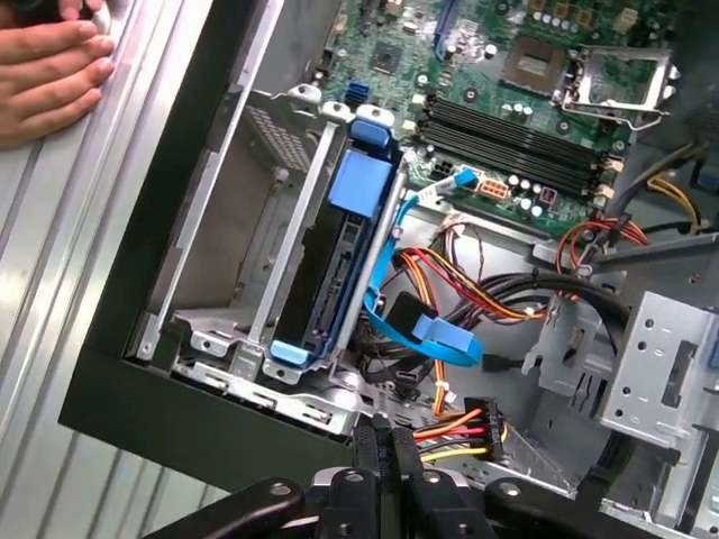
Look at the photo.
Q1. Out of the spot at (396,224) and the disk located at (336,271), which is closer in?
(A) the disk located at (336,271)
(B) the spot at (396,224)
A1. A

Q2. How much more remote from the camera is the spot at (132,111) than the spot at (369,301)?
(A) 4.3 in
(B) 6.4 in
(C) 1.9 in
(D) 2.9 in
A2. A

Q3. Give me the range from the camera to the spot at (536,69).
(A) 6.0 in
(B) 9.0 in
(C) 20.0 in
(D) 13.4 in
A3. D

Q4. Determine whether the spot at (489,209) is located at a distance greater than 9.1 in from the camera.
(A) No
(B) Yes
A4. B

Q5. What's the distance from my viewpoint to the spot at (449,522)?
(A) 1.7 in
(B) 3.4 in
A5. B

